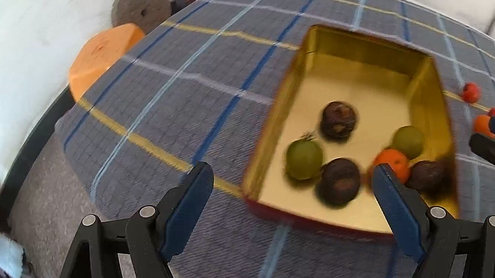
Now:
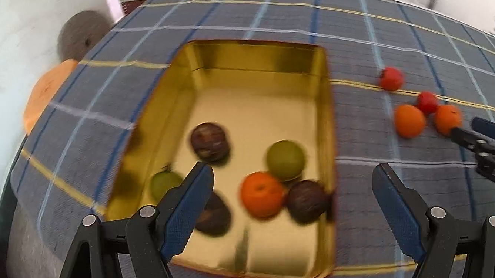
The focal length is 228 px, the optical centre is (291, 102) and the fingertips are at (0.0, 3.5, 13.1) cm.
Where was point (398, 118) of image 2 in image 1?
[475, 126]
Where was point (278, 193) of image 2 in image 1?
[406, 168]
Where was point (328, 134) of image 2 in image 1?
[438, 128]
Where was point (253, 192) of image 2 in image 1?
[394, 165]
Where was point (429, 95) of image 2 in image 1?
out of view
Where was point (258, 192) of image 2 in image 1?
[396, 165]
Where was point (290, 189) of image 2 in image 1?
[414, 167]
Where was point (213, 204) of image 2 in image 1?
[353, 173]
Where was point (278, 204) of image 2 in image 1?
[406, 178]
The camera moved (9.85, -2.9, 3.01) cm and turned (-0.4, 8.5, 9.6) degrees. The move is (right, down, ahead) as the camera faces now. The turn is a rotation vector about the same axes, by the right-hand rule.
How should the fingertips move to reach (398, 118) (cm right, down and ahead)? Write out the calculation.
Same point in image 1: (475, 126)
Lens distortion: too large to triangulate
Depth ≈ 23.3 cm
Right of the camera ≈ 11.9 cm
Down from the camera ≈ 1.7 cm
From the fingertips = (right, down, depth) − fingertips = (11.9, 1.7, 23.3) − (0.0, 3.5, 13.1) = (11.9, -1.8, 10.2) cm
Is that point where the fingertips would close? no
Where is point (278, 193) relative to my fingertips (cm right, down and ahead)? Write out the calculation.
Same point in image 1: (406, 168)
Lens distortion: too large to triangulate
Depth ≈ 17.1 cm
Right of the camera ≈ -1.0 cm
Down from the camera ≈ 7.2 cm
From the fingertips = (right, down, depth) − fingertips = (-1.0, 7.2, 17.1) − (0.0, 3.5, 13.1) = (-1.0, 3.7, 4.0) cm
Is that point where the fingertips would close? no
